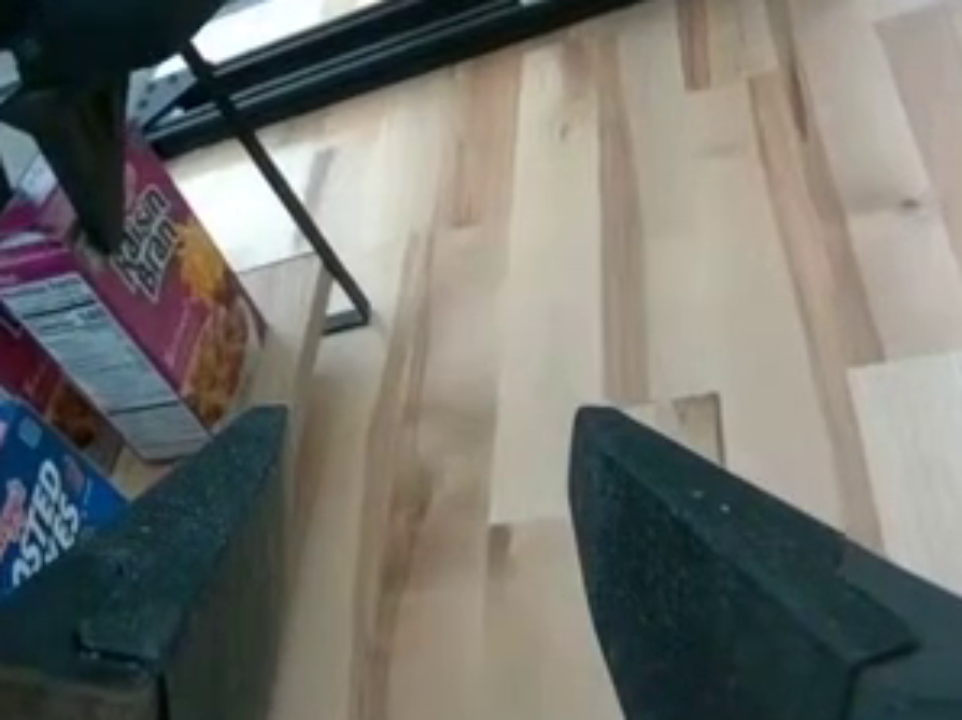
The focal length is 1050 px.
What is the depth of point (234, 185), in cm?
65.3
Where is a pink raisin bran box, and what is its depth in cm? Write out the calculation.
Location: (146, 321)
Edge pixels: (56, 361), (201, 228)
Span in pixels = sqrt((201 - 56)**2 + (361 - 228)**2) = 197 px
Actual span ~ 7.5 cm
Depth = focal length * actual span / span in pixels = 1050 * 7.5 / 197 = 40.0 cm
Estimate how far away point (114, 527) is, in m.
0.08
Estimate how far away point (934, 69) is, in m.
0.44
